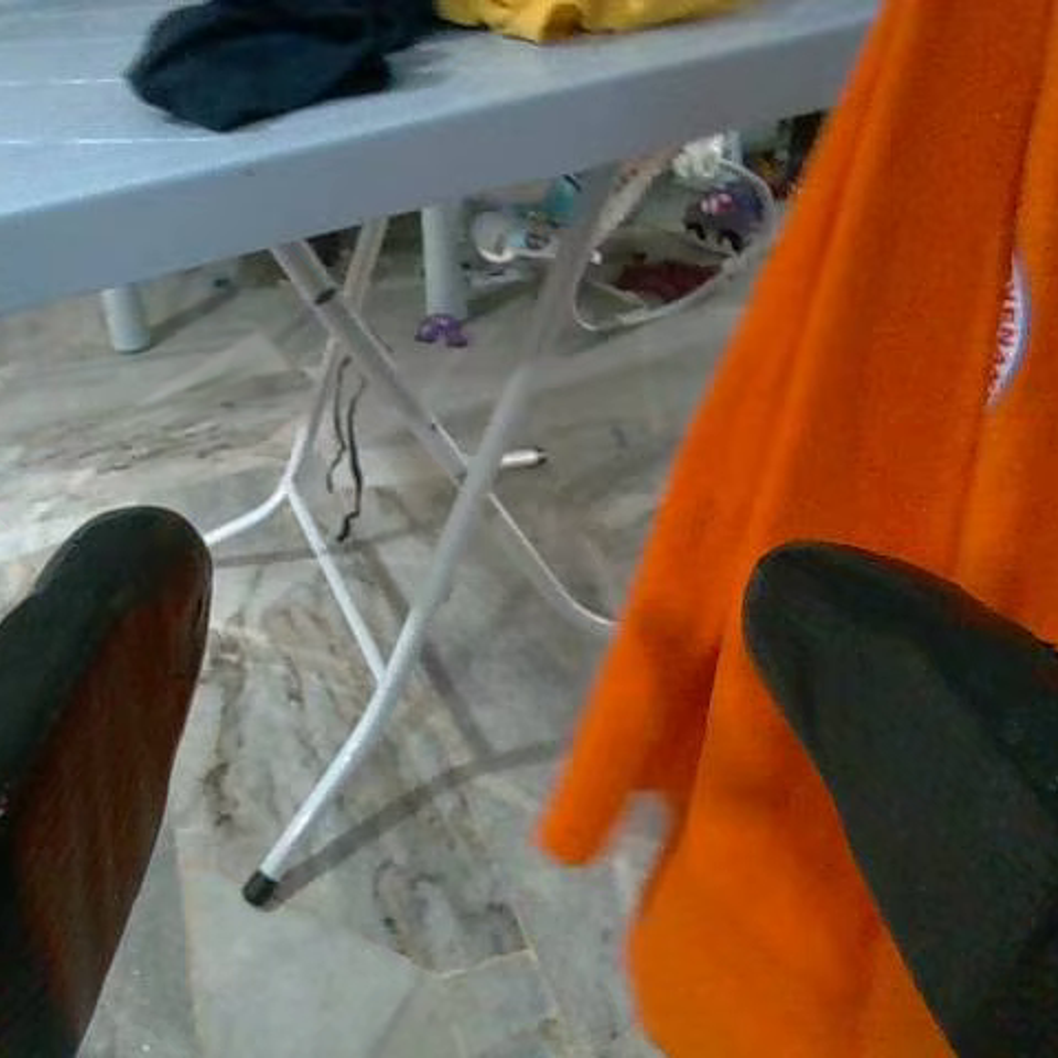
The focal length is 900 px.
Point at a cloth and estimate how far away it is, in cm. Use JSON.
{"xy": [223, 65], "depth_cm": 40.8}
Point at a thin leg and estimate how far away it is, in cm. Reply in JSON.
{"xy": [552, 307], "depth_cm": 72.4}
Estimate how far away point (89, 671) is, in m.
0.069
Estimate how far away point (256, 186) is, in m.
0.379
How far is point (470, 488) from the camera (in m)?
0.826
